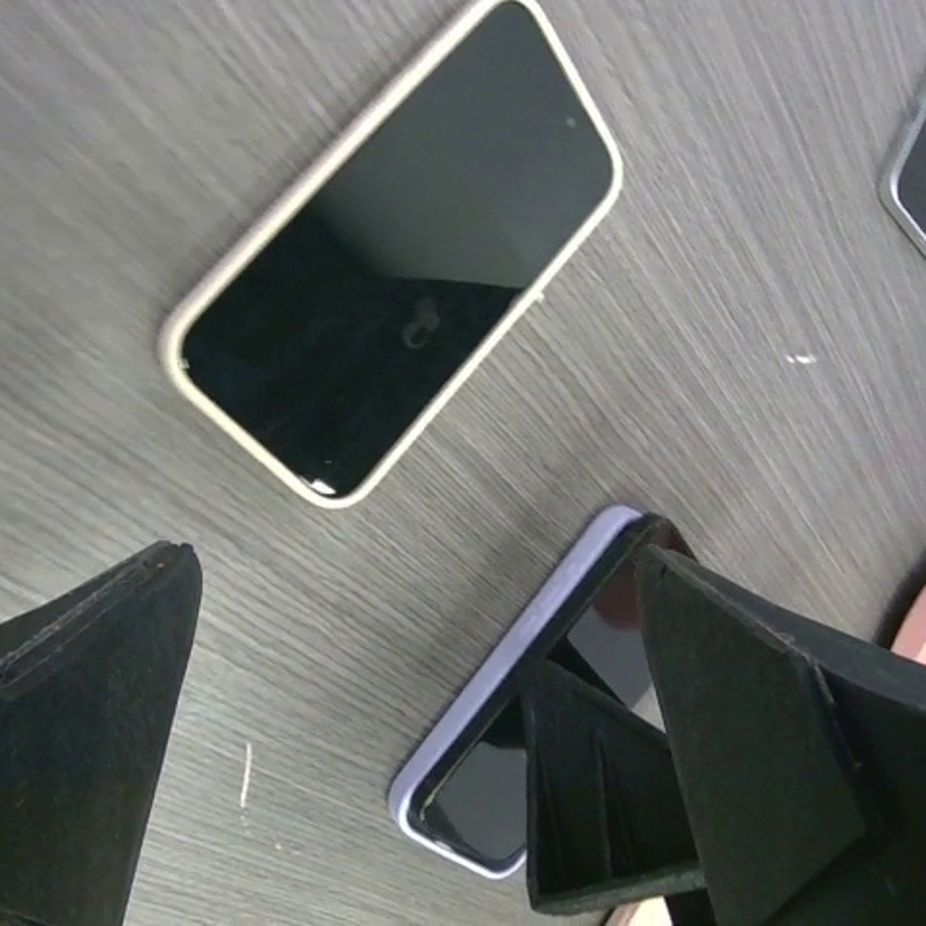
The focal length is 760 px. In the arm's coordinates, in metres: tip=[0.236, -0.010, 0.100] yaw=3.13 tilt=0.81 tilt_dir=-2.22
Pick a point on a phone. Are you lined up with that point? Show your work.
Phone: at (352, 309)
Going straight down, the gripper lands at: (274, 472)
Offset right in the picture ≈ 0.024 m
Offset up in the picture ≈ 0.044 m
Picture right, in the arm's axes = (cos(yaw), sin(yaw)) = (cos(3.13), sin(3.13)) = (-1.000, 0.012)
Picture up, in the arm's axes = (-sin(yaw), cos(yaw)) = (-0.012, -1.000)
Move = offset right · picture right + offset up · picture up = 0.024 · (-1.000, 0.012) + 0.044 · (-0.012, -1.000) = (-0.025, -0.044) m
Target = tip + move = (0.236, -0.010) + (-0.025, -0.044) = (0.211, -0.054) m
Distance to move = √((-0.025)² + (-0.044)²) = 0.051 m
Lined up (within 0.02 m)? 0.051 ≥ 0.02, so no
